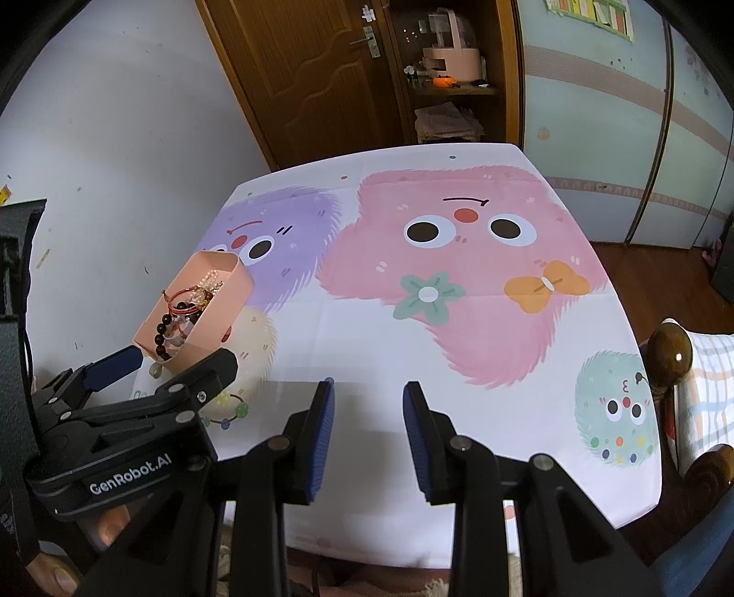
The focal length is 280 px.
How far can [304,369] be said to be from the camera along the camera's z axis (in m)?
0.272

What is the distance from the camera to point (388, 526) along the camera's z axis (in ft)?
0.572

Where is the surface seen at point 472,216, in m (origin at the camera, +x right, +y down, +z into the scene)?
(0.143, -0.136, 0.349)

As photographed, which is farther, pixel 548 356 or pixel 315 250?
pixel 315 250

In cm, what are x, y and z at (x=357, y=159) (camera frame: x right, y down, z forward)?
(-2.2, -32.8, 52.2)

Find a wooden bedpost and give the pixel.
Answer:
(670, 354)

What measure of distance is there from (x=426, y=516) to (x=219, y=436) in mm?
215

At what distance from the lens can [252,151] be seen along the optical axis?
1332 millimetres

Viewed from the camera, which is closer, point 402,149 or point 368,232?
point 368,232

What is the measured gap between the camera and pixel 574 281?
0.844 ft

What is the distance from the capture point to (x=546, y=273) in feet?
0.892

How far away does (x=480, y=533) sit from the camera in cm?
4.4

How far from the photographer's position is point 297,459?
73 mm

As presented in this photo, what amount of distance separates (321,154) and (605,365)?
5.660ft

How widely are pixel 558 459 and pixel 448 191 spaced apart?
0.384 meters

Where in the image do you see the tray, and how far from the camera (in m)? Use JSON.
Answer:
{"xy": [220, 312], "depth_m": 0.309}

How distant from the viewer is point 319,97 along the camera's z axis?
1168 mm

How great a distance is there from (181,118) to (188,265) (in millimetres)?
1016

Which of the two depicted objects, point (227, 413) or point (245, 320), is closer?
point (227, 413)
